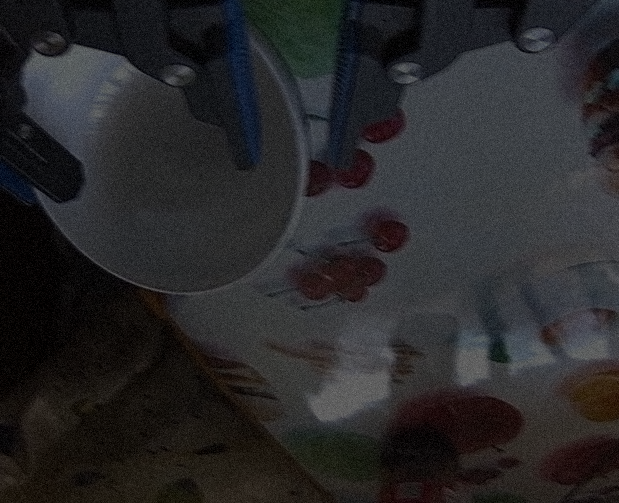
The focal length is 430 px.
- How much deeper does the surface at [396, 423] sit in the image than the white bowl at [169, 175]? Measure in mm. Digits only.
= 139
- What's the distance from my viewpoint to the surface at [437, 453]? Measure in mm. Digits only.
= 283
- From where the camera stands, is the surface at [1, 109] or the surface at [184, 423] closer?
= surface at [1, 109]
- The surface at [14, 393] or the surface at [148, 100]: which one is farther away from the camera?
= surface at [14, 393]
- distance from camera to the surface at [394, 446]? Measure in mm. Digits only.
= 298
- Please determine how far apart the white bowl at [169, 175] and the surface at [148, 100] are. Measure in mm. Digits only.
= 33
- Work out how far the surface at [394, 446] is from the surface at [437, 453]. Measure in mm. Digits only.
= 34
